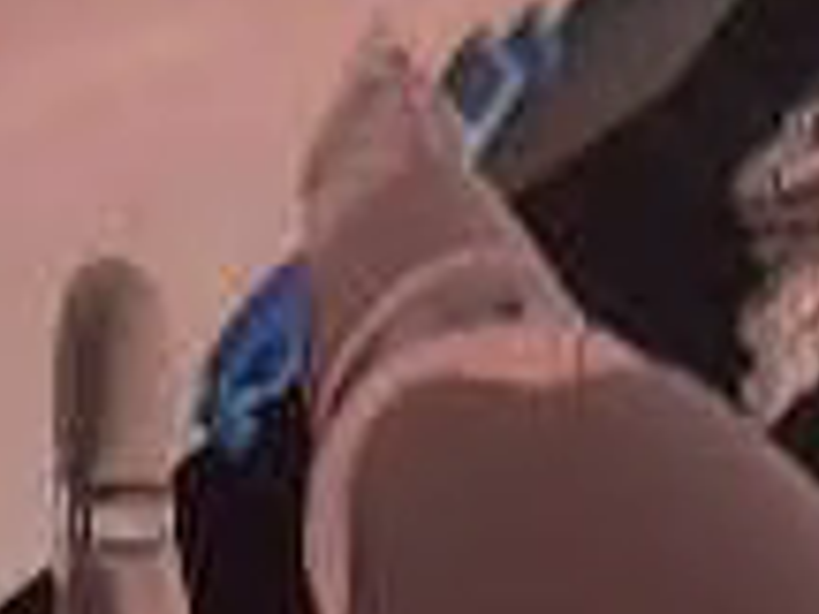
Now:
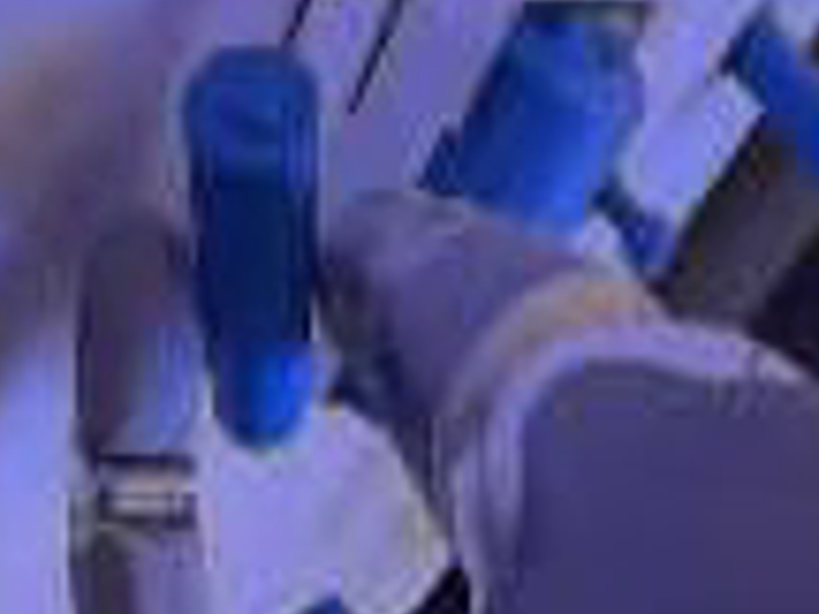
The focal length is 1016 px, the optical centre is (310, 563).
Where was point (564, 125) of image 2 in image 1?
out of view
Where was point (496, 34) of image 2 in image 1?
out of view
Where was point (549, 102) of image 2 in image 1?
out of view
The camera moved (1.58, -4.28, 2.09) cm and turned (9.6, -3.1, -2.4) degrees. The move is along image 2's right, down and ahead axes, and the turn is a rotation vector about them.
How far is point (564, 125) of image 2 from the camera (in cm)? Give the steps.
In image 1: out of view, so can't triangulate
Depth by eye ≈ 13.3 cm
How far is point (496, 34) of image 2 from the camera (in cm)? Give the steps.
In image 1: out of view, so can't triangulate
Depth by eye ≈ 12.7 cm
